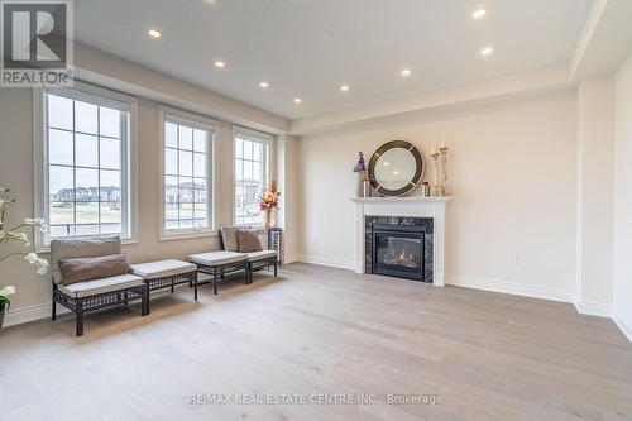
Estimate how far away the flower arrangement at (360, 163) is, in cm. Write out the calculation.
Opposite edges: (359, 151), (359, 172)
Physical size ≈ 39.3 cm
Apparent size = 172 − 151 = 21 px
Focal length ≈ 300 px
Depth = focal length × physical size / apparent size = 300 × 39.3 / 21 = 561.4 cm
